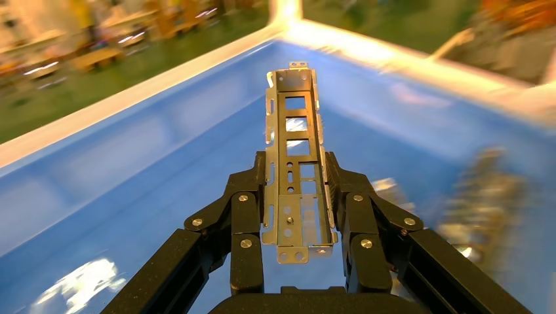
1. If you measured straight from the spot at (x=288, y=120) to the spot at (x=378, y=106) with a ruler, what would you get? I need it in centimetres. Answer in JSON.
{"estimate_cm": 21.8}
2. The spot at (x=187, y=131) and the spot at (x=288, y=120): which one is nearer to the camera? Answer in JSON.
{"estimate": "spot at (x=288, y=120)"}
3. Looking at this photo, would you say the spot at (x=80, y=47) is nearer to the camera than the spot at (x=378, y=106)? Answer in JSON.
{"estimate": false}
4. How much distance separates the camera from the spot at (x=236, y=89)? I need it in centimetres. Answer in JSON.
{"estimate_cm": 39.3}
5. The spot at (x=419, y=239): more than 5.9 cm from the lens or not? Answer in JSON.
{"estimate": true}
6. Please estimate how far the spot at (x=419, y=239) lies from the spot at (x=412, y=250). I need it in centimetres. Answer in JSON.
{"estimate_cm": 0.5}
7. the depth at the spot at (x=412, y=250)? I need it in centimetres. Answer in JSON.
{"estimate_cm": 9.8}
